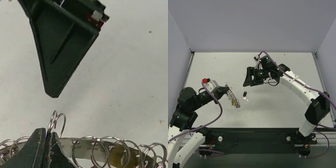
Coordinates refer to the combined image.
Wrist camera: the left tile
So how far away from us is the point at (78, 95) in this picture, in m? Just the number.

0.567

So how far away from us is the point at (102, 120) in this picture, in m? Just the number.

0.525

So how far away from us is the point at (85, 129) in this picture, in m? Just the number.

0.513

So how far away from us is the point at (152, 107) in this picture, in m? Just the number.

0.543

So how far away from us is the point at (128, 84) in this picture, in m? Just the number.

0.583

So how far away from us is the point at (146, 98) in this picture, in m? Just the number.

0.558

